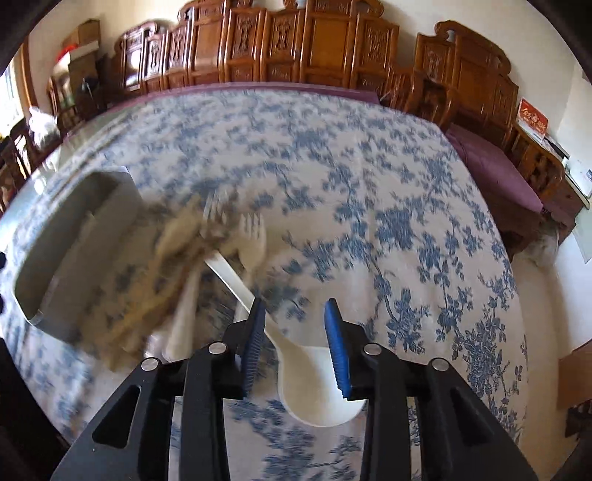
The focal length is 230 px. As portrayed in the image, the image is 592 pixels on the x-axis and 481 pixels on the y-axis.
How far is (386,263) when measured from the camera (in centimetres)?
20.8

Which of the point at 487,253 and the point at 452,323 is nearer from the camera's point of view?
the point at 452,323

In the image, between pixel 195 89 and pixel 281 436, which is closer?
pixel 281 436

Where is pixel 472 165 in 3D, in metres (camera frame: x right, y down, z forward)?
(0.608, -0.288, 0.563)

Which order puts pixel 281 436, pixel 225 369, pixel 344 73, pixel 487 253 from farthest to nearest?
pixel 344 73
pixel 487 253
pixel 281 436
pixel 225 369

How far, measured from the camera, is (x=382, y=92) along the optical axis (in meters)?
0.914

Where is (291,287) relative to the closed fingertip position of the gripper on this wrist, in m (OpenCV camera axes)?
(-0.004, -0.005, 0.062)

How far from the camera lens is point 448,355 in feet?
0.502

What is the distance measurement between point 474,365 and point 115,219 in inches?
15.55

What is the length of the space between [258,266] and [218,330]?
6.7 cm

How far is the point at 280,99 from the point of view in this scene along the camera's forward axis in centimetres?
47.6

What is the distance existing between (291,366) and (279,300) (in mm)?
58

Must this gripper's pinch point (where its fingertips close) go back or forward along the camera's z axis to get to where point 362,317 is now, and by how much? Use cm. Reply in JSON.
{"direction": "forward", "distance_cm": 4.7}

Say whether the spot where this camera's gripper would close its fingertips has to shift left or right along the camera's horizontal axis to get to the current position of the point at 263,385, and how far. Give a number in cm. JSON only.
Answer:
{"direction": "left", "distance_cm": 2.3}

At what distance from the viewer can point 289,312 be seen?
178mm

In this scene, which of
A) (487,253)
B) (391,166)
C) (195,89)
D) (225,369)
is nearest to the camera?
(225,369)

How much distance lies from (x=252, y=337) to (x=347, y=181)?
24.2 cm

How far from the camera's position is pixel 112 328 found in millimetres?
153

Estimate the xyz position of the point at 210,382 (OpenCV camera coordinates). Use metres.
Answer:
(-0.027, 0.043, 0.061)

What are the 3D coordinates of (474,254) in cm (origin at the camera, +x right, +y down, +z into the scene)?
(22.5, 0.6, 22.0)

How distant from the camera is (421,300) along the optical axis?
185 millimetres

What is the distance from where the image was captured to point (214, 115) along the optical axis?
1.351 feet

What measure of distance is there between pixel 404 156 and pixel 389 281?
0.256 metres

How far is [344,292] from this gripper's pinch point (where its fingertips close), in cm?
7.4

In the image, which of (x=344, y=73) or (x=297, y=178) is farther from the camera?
(x=344, y=73)

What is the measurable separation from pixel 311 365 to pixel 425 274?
14.5 cm

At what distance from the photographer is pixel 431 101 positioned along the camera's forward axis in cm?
59.4
